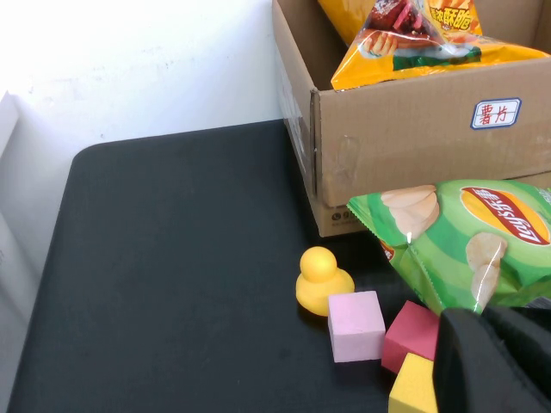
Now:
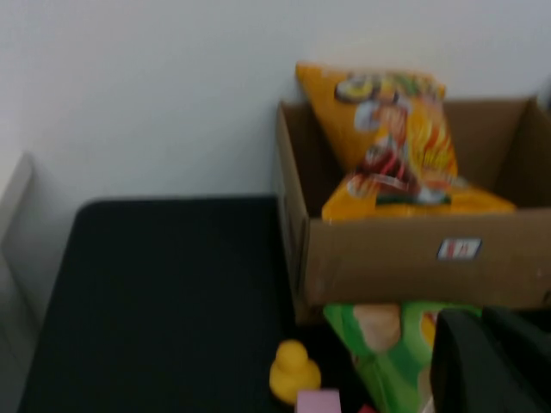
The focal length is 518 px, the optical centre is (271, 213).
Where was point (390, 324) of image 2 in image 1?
[426, 202]
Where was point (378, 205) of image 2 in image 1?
[396, 69]
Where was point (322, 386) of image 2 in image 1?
[356, 291]
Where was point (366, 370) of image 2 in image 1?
[404, 257]
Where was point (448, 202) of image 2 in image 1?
[477, 56]
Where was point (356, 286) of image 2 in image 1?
[382, 176]
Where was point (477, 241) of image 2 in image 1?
[515, 102]
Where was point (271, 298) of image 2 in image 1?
[289, 214]
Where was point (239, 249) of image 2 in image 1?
[250, 173]
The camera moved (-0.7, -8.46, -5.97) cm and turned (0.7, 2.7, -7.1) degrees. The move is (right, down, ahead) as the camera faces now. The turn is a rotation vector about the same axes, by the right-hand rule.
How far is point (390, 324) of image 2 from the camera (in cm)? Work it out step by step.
Match in image 1: (426, 202)
Lens distortion: small
Without the rotation = (426, 202) rotated by (-0.7, -2.7, 7.1) degrees = (400, 226)
Parallax in y = 226 - 324 = -98 px
Pixels from centre = 226 - 213 = 13 px
Depth = (focal length * move down - pixels from centre * move ahead) / parallax = (518 * (-8.46) - 13 * (-5.97)) / (-98) = (-4382.28 - (-77.61)) / (-98) = -4304.67 / (-98) = 43.9 cm
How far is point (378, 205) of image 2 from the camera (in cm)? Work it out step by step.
Match in image 1: (396, 69)
Lens distortion: small
Without the rotation = (396, 69) rotated by (-0.7, -2.7, 7.1) degrees = (386, 92)
Parallax in y = 92 - 205 = -113 px
Pixels from centre = 92 - 213 = -121 px
Depth = (focal length * move down - pixels from centre * move ahead) / parallax = (518 * (-8.46) - (-121) * (-5.97)) / (-113) = (-4382.28 - 722.37) / (-113) = -5104.65 / (-113) = 45.2 cm
